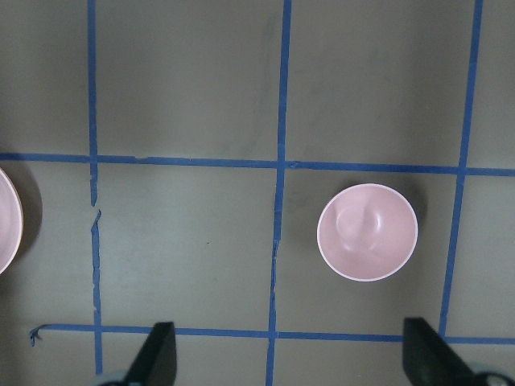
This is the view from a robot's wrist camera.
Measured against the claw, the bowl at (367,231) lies right.
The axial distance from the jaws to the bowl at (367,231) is 0.34 m.
